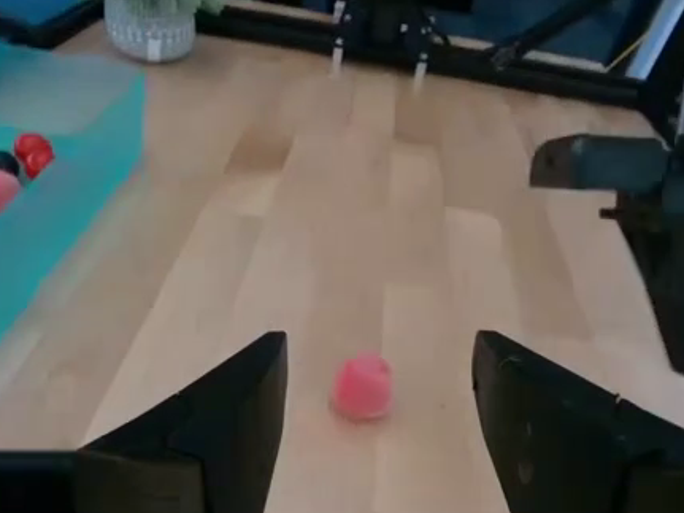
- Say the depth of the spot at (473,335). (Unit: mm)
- Estimated at 328 millimeters.
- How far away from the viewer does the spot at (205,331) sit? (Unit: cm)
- 29.8 centimeters.
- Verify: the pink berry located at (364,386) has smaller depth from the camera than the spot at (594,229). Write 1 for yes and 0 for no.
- 1
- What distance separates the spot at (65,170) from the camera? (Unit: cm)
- Somewhere near 30.5 centimeters.
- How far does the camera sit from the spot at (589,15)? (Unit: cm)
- 61.6 centimeters.
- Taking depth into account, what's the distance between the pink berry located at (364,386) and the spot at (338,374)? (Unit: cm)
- About 1.9 centimeters.
